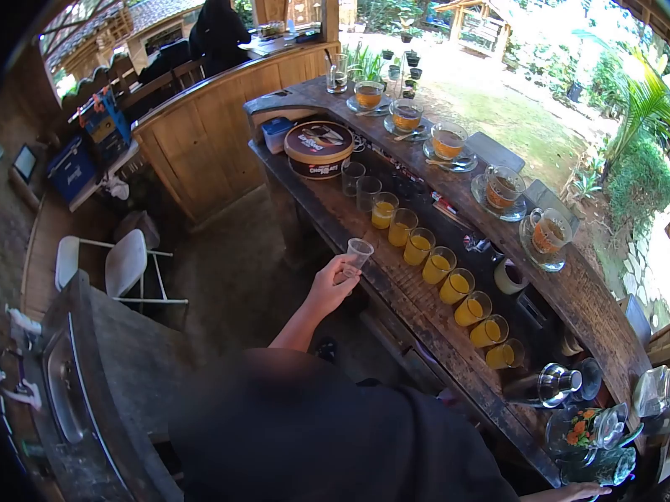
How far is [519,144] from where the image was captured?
115.11 inches

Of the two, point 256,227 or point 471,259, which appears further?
point 256,227

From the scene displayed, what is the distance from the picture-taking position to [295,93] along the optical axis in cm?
75.9

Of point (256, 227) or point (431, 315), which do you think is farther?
point (256, 227)

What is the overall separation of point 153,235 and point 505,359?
2292mm

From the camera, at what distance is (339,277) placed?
19.23 inches

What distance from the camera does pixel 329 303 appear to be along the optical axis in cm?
43.9

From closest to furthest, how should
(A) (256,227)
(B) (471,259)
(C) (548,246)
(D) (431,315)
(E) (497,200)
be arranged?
(C) (548,246) < (E) (497,200) < (D) (431,315) < (B) (471,259) < (A) (256,227)

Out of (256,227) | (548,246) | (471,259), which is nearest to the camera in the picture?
(548,246)

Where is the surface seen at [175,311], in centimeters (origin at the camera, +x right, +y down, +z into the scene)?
(-106.0, 38.7, 143.0)

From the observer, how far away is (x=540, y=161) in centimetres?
270.2

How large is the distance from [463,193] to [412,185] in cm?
23.0

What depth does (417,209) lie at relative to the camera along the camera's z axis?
674mm

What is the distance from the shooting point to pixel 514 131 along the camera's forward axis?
3.183 m

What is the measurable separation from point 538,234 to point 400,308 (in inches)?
13.21

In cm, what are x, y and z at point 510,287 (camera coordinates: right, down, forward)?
(42.5, 8.9, 51.9)

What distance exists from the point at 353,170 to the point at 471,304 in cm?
51.5

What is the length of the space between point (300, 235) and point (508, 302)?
1.051 meters

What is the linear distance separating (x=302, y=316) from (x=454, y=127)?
0.548 metres

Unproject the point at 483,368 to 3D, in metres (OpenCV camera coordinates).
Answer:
(0.316, 0.254, 0.446)

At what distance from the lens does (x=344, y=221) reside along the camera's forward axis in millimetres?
643

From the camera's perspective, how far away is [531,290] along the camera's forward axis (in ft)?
1.617
